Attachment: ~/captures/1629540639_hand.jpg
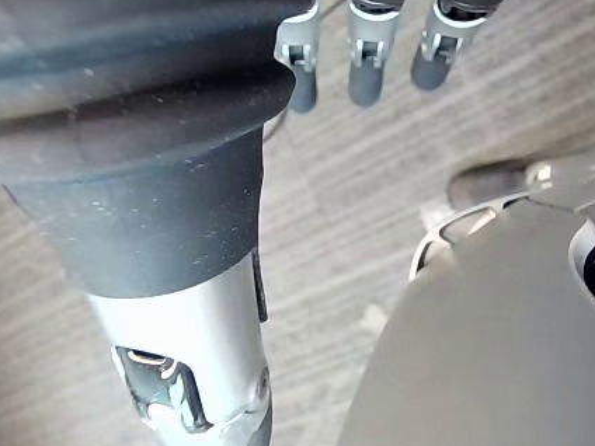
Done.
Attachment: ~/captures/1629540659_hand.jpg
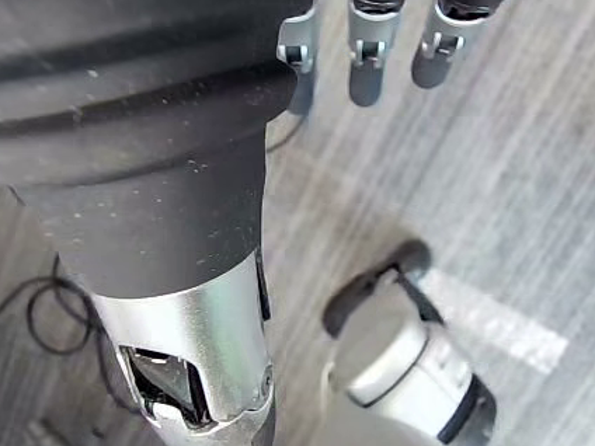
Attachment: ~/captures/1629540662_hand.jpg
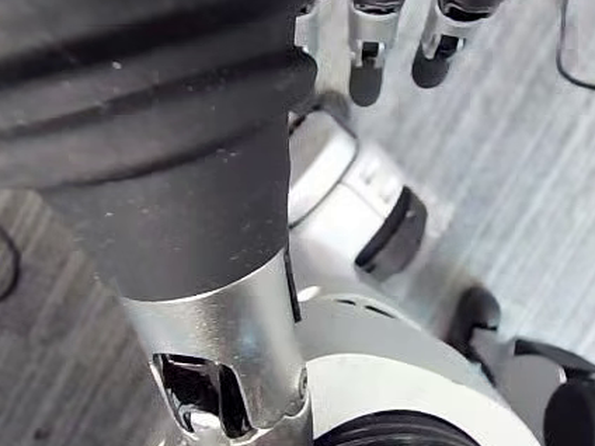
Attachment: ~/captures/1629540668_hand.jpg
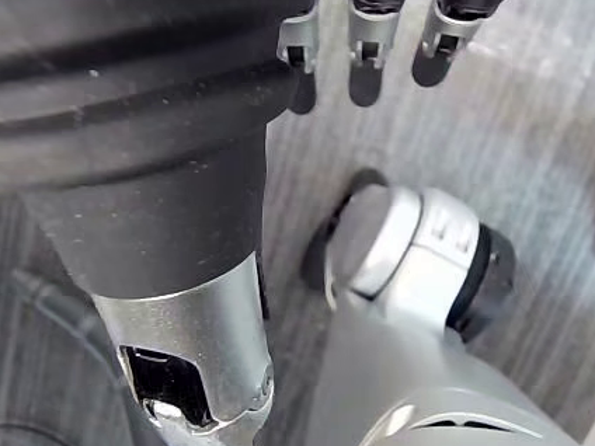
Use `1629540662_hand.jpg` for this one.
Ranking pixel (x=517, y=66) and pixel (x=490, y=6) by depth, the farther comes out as pixel (x=517, y=66).
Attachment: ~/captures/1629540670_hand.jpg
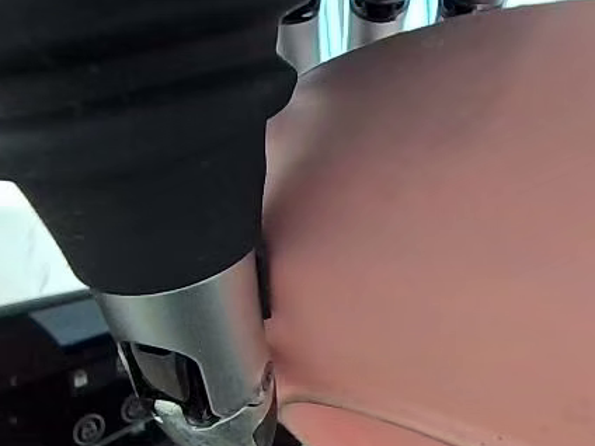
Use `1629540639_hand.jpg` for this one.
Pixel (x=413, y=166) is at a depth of 63 centimeters.
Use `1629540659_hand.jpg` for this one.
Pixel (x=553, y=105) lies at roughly 55 centimeters from the camera.
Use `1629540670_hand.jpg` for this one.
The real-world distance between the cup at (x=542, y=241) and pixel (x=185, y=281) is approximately 5 centimeters.
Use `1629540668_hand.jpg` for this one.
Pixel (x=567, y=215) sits 57 centimeters from the camera.
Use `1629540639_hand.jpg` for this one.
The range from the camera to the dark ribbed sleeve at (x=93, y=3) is 4 centimeters.
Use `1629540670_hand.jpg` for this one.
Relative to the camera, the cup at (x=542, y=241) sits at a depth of 6 centimeters.
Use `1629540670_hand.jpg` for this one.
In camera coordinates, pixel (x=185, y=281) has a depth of 6 centimeters.
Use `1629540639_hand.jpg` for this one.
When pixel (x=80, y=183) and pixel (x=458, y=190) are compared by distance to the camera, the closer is pixel (x=80, y=183).
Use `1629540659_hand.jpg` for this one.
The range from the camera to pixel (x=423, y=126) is 58 centimeters.
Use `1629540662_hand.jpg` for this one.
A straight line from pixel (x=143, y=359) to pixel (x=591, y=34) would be 82 centimeters long.
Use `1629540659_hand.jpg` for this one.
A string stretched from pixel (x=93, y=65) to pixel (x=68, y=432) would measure 93 centimeters.
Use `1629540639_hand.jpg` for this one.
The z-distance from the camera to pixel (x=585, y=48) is 52 centimeters.
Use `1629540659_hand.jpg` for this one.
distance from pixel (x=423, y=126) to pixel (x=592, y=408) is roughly 48 centimeters
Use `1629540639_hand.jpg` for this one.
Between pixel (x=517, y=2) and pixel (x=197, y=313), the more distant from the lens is pixel (x=517, y=2).
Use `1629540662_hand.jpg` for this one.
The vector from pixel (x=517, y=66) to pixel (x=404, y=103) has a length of 18 centimeters.
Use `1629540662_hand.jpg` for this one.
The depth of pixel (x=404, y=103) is 60 centimeters.
